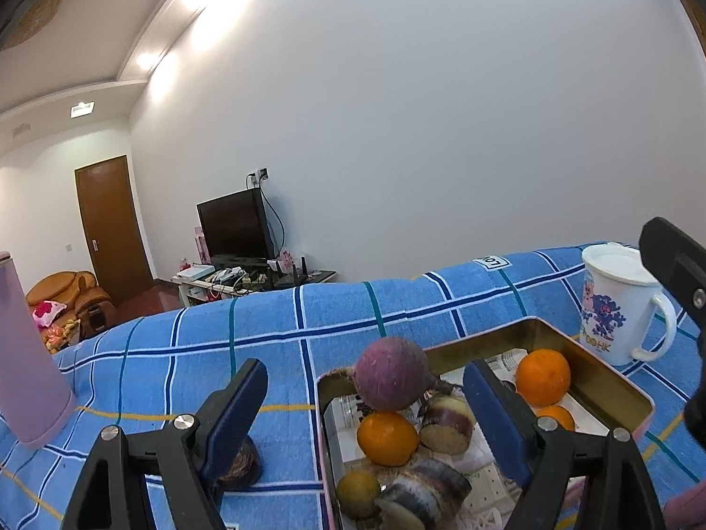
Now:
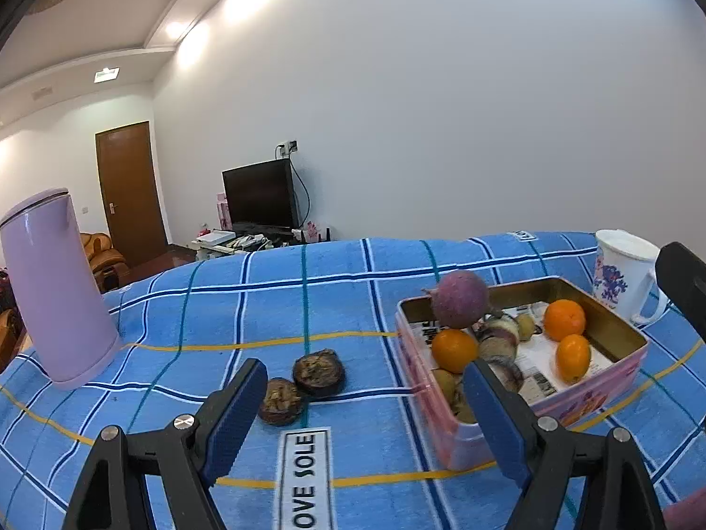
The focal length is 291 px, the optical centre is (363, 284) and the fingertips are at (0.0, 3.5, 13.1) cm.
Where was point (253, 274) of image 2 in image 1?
[182, 335]
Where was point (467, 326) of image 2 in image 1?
[402, 409]
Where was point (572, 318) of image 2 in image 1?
[552, 377]
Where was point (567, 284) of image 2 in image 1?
[546, 326]
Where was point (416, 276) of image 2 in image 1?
[356, 331]
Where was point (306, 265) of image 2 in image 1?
[233, 324]
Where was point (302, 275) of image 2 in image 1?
[230, 336]
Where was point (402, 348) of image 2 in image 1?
[323, 433]
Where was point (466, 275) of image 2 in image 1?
[394, 346]
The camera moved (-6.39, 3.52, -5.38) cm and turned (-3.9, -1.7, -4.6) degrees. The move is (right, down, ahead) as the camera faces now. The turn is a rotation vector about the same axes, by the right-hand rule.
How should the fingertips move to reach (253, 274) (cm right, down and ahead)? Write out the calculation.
Same point in image 1: (182, 335)
Lens distortion: too large to triangulate
Estimated depth ~ 34.5 cm
Right of the camera ~ -13.8 cm
Down from the camera ~ -1.3 cm
From the fingertips = (right, down, depth) - fingertips = (-13.8, -1.3, 34.5) - (0.0, 3.5, 13.1) = (-13.8, -4.8, 21.4) cm
Between the fingers? no
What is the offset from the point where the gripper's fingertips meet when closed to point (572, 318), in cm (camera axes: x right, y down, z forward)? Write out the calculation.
Same point in image 1: (552, 377)
Lens distortion: too large to triangulate
Estimated depth ~ 22.7 cm
Right of the camera ~ 20.2 cm
Down from the camera ~ 3.2 cm
From the fingertips = (right, down, depth) - fingertips = (20.2, 3.2, 22.7) - (0.0, 3.5, 13.1) = (20.2, -0.3, 9.6) cm
Between the fingers? no
